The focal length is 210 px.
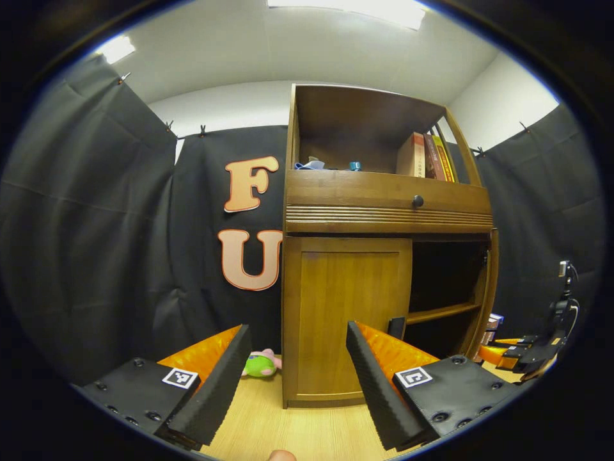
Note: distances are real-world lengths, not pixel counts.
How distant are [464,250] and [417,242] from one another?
28.4 centimetres

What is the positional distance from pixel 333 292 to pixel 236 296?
68.6 cm

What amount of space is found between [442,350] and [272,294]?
0.80m

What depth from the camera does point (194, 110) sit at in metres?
1.41

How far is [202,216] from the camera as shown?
963 mm

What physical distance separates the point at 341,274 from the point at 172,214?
0.93m

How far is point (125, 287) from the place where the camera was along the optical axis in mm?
533

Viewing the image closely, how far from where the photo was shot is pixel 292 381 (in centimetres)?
37.8

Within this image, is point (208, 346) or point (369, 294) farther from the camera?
point (369, 294)

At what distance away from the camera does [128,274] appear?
0.57 meters

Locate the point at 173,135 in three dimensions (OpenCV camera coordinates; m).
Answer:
(-0.831, -0.689, 0.954)

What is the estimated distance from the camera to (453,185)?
0.43 m

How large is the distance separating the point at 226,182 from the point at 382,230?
2.848 ft

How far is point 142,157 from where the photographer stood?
69.7 cm

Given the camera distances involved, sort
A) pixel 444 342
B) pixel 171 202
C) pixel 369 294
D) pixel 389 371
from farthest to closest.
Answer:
1. pixel 171 202
2. pixel 444 342
3. pixel 369 294
4. pixel 389 371

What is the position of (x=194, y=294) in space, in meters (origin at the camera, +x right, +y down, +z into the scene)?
(-0.564, 0.370, 0.877)

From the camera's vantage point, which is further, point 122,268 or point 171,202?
point 171,202

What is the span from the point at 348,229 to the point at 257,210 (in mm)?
640

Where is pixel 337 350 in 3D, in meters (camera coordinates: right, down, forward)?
(0.073, 0.308, 0.388)

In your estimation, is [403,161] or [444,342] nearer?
[444,342]

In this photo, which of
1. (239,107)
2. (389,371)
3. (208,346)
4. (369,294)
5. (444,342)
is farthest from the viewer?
(239,107)

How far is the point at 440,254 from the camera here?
26.07 inches

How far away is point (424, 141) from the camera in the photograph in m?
0.62
